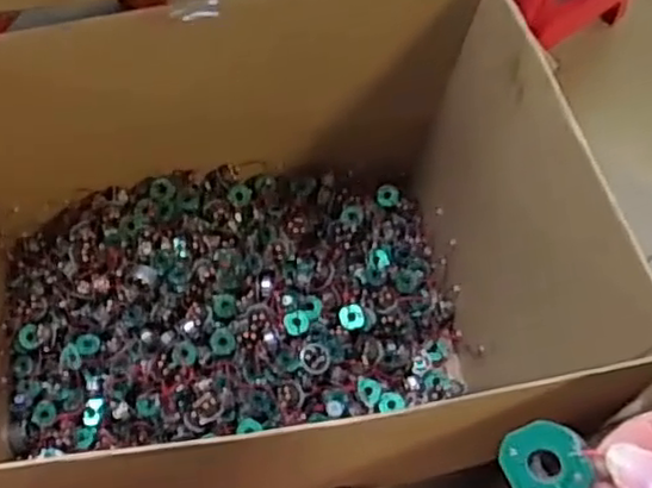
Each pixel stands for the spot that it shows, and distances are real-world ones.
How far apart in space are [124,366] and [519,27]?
610 mm

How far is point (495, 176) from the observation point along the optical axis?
93.8cm

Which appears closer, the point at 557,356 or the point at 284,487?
the point at 284,487

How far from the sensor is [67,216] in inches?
41.01

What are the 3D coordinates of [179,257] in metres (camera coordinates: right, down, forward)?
(-0.197, 0.019, 1.010)

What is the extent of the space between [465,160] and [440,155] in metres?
0.062

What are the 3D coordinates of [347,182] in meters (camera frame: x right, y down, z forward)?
(0.026, -0.089, 1.132)

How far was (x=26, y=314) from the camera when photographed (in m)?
1.006

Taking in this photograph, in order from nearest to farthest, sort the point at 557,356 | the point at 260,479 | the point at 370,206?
the point at 260,479
the point at 557,356
the point at 370,206

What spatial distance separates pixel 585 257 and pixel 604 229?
4.7 cm

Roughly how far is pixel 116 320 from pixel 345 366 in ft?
1.012

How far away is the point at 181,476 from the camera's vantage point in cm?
73.0

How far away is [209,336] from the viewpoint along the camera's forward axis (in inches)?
39.15

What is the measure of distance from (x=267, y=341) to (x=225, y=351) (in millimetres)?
57

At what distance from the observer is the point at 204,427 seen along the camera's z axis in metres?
0.955

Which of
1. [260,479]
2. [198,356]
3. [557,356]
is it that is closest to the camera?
[260,479]

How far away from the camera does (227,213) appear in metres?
1.062

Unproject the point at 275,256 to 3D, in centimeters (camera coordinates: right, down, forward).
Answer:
(-7.2, 1.7, 105.5)

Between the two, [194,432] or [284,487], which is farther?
[194,432]

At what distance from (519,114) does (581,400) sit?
31.0 cm

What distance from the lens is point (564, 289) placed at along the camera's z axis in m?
0.841

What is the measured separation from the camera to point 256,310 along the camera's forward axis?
101.9cm
